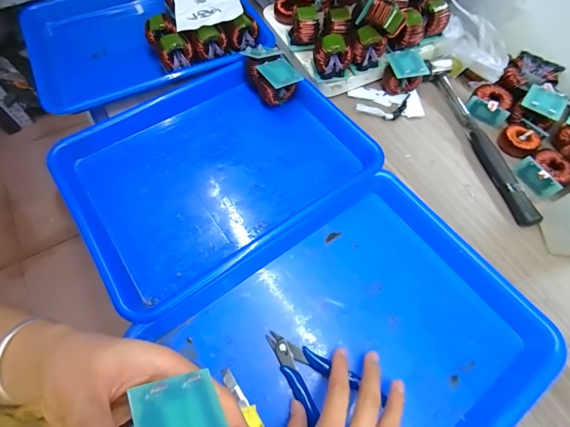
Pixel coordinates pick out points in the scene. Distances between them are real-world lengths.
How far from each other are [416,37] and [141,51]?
507 millimetres

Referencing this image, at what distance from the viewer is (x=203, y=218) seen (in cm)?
36.8

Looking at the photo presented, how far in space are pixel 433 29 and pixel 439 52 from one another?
0.04 meters

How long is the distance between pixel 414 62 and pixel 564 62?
0.21 metres

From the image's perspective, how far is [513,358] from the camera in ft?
1.00

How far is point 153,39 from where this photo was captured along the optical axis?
17.83 inches

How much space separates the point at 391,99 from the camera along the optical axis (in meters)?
0.47

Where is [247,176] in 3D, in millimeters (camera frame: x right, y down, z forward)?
(-47, -46, 398)

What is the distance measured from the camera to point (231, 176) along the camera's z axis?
0.40 meters

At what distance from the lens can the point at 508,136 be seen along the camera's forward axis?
17.08 inches

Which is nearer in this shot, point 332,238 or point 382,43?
point 332,238

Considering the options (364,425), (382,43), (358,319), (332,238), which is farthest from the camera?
(382,43)

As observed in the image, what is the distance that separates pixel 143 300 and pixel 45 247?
41.28 inches

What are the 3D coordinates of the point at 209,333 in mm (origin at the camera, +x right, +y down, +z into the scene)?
(-73, 115, 315)

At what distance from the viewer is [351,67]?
1.464ft

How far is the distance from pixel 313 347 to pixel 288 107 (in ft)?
1.02

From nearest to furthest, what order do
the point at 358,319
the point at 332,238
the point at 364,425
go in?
the point at 364,425
the point at 358,319
the point at 332,238

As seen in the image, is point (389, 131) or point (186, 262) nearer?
point (186, 262)

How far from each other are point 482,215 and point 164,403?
39.3 centimetres

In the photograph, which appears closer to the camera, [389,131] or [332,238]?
[332,238]

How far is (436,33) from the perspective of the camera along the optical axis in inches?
18.91

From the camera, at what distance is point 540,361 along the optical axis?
298 millimetres

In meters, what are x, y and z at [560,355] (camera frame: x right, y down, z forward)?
(0.238, 0.123, 0.298)
